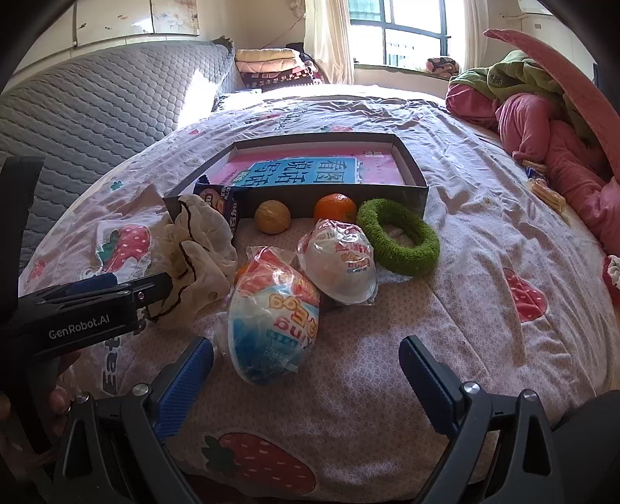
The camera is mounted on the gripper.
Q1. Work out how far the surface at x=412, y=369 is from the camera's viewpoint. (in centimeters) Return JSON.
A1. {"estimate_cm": 9.4}

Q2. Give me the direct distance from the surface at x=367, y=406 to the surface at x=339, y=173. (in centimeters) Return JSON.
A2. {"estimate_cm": 27.3}

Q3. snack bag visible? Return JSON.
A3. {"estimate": true}

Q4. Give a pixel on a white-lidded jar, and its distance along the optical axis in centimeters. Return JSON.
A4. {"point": null, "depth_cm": null}

